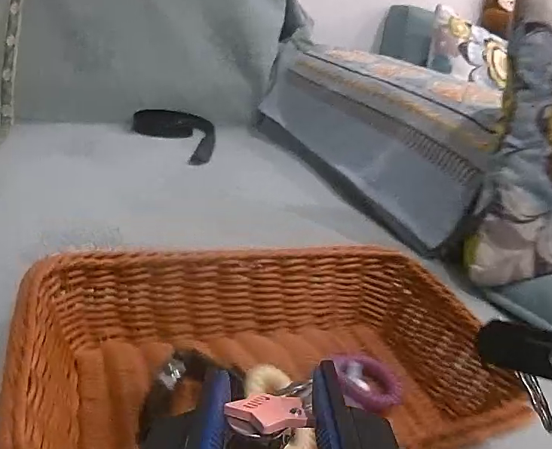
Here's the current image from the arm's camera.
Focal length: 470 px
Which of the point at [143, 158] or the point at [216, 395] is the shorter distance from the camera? The point at [216, 395].
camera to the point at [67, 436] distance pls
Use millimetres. Approximately 204mm.
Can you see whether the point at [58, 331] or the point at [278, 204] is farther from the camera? The point at [278, 204].
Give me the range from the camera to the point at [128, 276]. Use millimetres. Approximately 301mm.
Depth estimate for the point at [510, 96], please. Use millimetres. Approximately 475mm.
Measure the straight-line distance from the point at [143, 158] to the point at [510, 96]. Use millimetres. Approximately 564mm.
